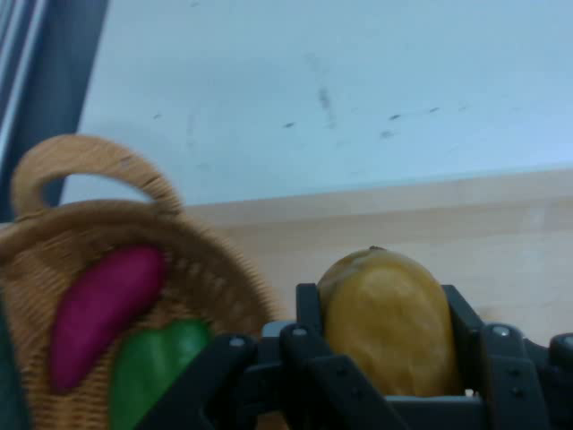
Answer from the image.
distance from camera to the yellow-orange fruit at (387, 324)? Reply in plain English. The z-distance from the camera to the yellow-orange fruit at (387, 324) is 14.6 cm.
Would you say point (257, 125) is behind point (166, 296), depth-wise, from the camera's view? Answer yes or no. Yes.
From this vantage point, how far off is point (103, 306)? Reply in plain English. The distance between the lens and point (103, 306) is 34.7 cm.
Depth to point (111, 139), please. Reply in plain English. From the lens, point (111, 139) is about 45.0 cm away.
How far does point (393, 77) lie from the point of view of this shot? Reply in plain English. In this image, the depth of point (393, 77) is roughly 43.0 cm.
Estimate depth: point (155, 201). Reply in plain English. From the viewpoint of this photo, point (155, 201) is 32.0 cm away.
How far off is point (497, 295) from whoever took this picture? Reply in plain English. In camera coordinates, point (497, 295) has a depth of 36.4 cm.
